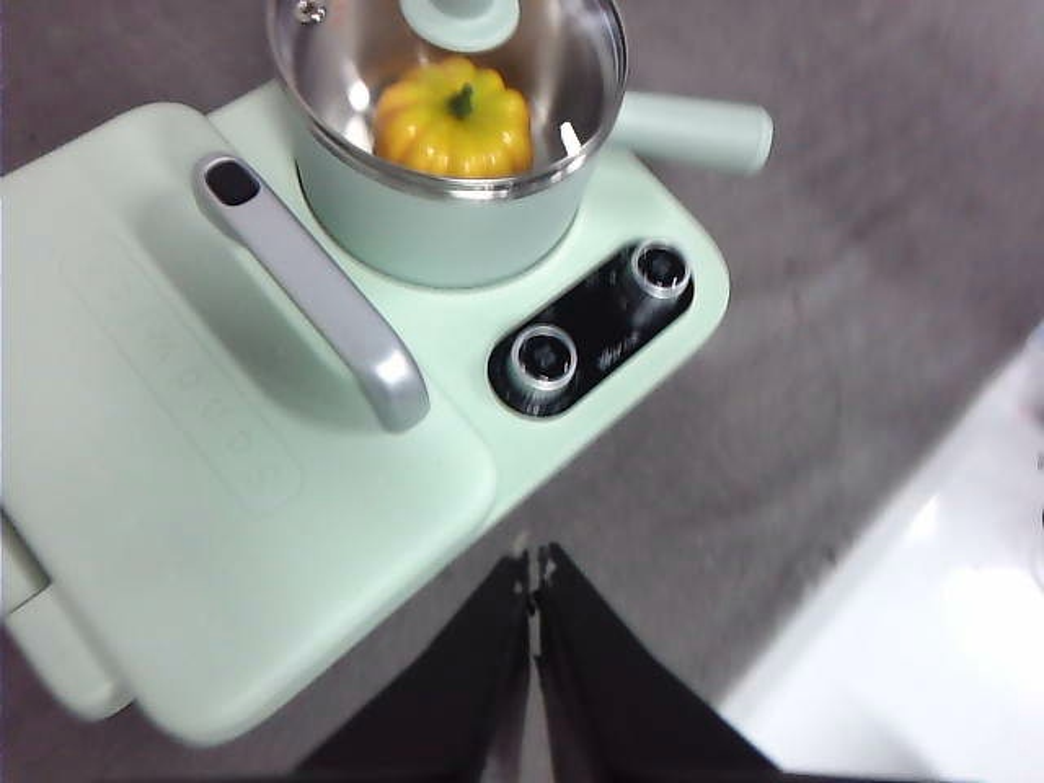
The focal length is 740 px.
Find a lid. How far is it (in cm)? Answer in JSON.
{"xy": [397, 88], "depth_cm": 32.5}
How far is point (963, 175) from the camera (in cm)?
55.1
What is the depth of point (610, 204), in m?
0.414
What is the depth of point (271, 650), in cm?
28.6
